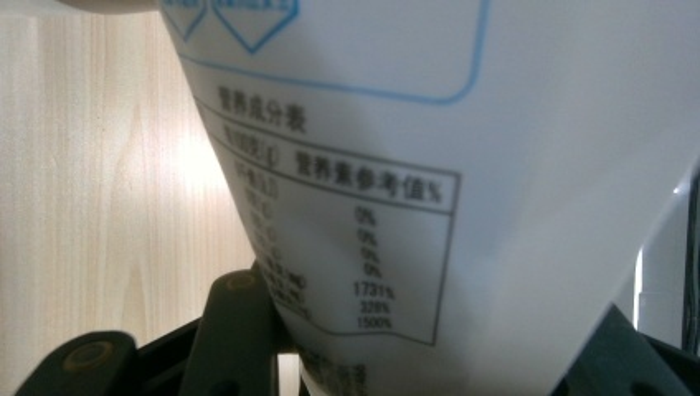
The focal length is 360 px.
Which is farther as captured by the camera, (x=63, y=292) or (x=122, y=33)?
(x=122, y=33)

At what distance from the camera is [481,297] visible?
2.12 inches

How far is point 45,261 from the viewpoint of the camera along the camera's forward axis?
139 mm

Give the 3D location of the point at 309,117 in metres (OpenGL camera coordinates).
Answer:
(-0.005, 0.010, -0.046)

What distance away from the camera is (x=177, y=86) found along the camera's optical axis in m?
0.22

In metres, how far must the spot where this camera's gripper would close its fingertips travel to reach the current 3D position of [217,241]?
0.21

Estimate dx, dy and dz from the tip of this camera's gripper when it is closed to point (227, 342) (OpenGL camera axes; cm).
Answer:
(-3.1, -2.0, 4.8)

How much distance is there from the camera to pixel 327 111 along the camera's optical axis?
0.04m

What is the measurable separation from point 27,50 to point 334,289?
15.0cm

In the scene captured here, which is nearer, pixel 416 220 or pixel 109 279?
pixel 416 220

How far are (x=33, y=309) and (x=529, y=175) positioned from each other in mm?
174

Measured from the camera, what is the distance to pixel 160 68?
0.675 feet

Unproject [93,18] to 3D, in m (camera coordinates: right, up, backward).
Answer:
(-0.113, 0.079, -0.157)

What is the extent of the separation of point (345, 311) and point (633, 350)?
0.166ft

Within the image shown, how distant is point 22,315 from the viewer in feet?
0.43

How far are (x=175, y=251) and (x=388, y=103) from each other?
22.4cm

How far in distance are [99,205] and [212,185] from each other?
0.361 ft

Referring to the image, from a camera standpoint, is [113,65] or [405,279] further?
[113,65]

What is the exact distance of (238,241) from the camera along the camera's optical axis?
0.33m

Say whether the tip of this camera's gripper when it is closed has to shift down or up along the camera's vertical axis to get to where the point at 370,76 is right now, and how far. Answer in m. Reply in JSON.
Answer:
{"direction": "up", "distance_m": 0.021}

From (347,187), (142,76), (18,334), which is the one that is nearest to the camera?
(347,187)

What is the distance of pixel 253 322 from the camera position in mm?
70

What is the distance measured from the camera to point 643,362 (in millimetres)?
60

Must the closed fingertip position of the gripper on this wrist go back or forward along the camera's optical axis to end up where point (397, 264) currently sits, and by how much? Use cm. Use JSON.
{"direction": "back", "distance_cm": 5.9}

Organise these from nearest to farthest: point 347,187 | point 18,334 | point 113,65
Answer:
point 347,187, point 18,334, point 113,65

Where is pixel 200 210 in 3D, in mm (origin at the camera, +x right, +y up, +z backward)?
(-107, -9, -258)

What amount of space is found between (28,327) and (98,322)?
0.04 meters
